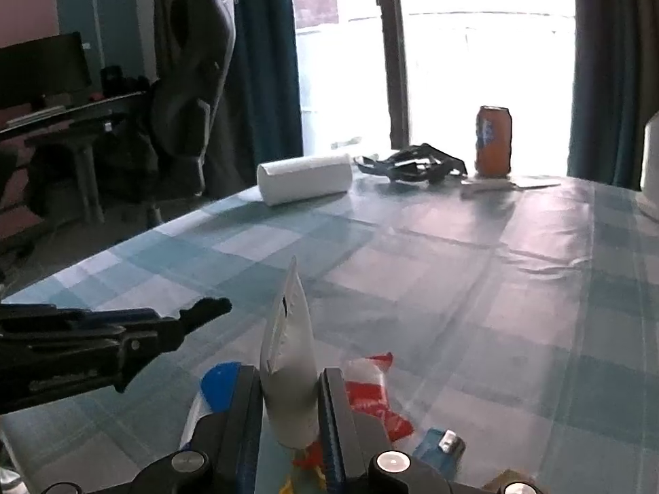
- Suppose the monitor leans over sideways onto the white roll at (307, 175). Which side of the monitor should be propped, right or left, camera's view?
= right
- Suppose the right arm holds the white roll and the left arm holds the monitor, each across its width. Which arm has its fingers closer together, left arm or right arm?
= right arm
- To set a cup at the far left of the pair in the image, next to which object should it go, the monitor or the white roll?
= the monitor
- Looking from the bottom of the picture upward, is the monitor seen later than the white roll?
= yes
